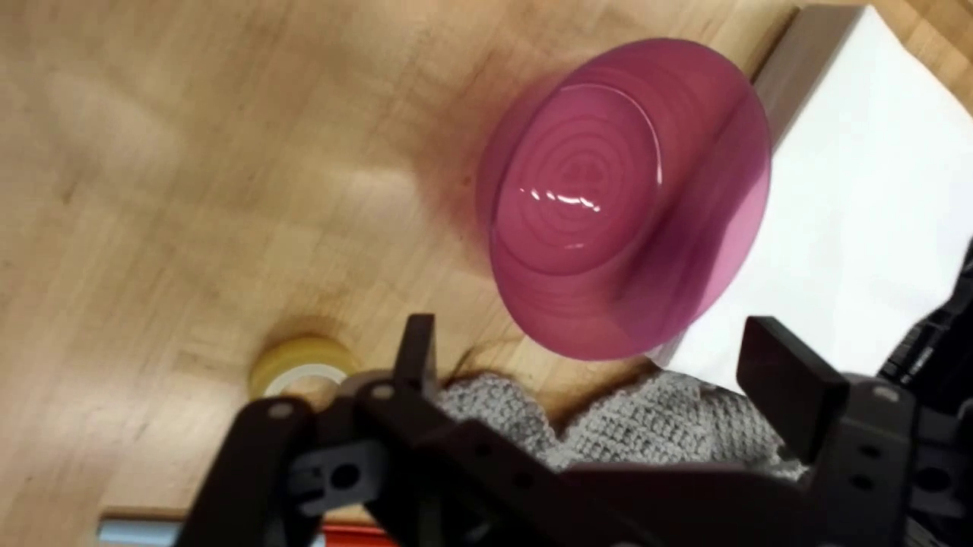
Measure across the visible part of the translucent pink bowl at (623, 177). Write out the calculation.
Actual span: about 12.0 cm
Edges: (571, 73), (689, 324)
Apparent span = sqrt((689 - 571)^2 + (324 - 73)^2) = 277 px
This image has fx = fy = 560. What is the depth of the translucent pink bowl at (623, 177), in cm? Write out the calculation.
Depth = focal length * actual span / apparent span = 560 * 12.0 / 277 = 24.3 cm
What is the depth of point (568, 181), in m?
0.24
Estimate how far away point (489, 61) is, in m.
0.21
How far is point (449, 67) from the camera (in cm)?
20.3
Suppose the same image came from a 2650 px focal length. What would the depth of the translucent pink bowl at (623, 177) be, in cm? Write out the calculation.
Depth = focal length * actual span / apparent span = 2650 * 12.0 / 277 = 114.8 cm
